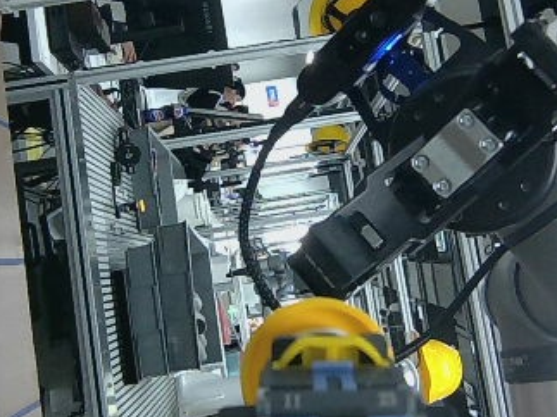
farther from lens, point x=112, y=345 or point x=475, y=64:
Point x=112, y=345
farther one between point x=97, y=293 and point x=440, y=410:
Point x=97, y=293
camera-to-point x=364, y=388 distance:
0.15 metres
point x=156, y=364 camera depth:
2.10 metres
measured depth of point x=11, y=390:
1.24 metres
